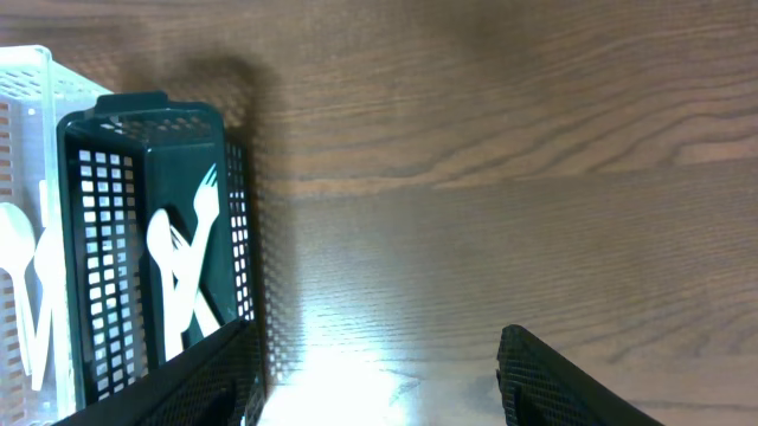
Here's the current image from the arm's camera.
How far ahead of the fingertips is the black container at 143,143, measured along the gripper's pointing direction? 273 millimeters.
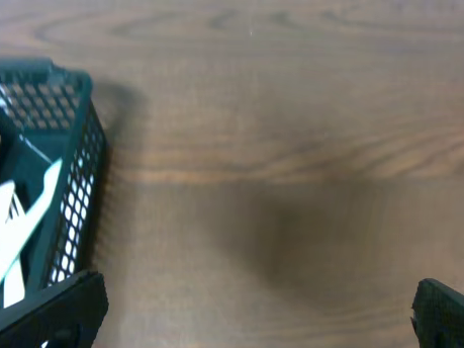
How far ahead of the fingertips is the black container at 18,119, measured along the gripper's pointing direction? 258 millimeters.
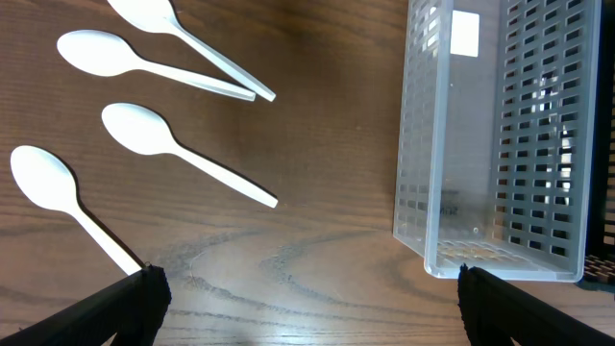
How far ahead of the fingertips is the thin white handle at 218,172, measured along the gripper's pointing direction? 180 millimeters.
